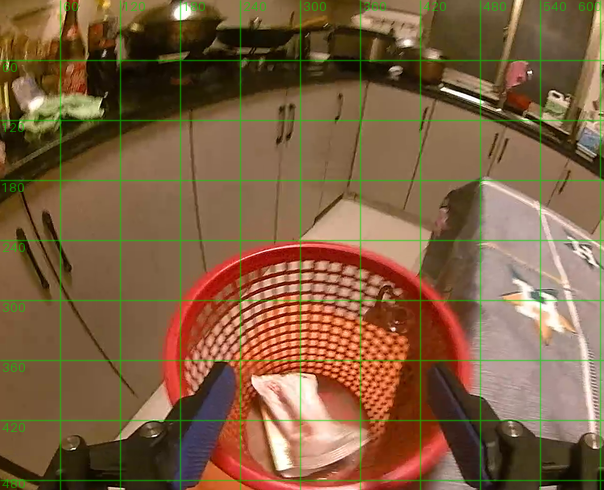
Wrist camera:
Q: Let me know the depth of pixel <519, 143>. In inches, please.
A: approx. 46.3 inches
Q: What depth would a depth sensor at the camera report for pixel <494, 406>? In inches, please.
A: approx. 6.2 inches
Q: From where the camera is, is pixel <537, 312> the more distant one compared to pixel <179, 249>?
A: nope
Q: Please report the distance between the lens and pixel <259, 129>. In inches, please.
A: approx. 33.7 inches
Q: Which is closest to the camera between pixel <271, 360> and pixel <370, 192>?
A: pixel <271, 360>
